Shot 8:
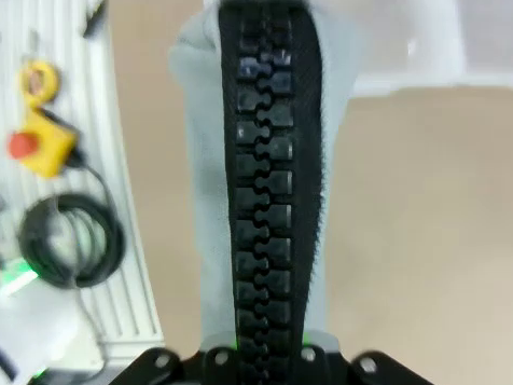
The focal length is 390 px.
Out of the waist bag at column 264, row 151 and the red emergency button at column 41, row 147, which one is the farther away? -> the red emergency button
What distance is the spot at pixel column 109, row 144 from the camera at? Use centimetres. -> around 52.6cm
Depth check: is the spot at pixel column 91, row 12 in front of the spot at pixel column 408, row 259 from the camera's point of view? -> nope
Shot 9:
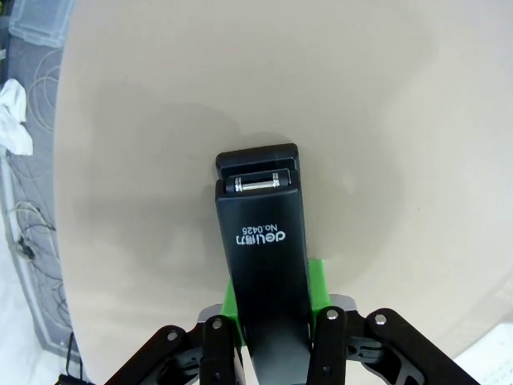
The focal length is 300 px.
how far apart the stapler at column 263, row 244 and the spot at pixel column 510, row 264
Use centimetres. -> around 21.9cm
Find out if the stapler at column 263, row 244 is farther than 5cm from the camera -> yep
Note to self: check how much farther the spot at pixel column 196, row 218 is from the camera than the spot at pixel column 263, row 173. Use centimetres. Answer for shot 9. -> around 4.2cm
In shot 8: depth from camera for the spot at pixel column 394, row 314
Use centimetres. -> around 42.8cm
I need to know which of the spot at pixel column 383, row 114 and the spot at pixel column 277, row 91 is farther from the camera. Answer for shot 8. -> the spot at pixel column 383, row 114
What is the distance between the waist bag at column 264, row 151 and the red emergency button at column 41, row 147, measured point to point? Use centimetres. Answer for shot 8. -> around 47.7cm
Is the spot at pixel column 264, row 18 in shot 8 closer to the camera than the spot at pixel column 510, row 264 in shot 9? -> yep
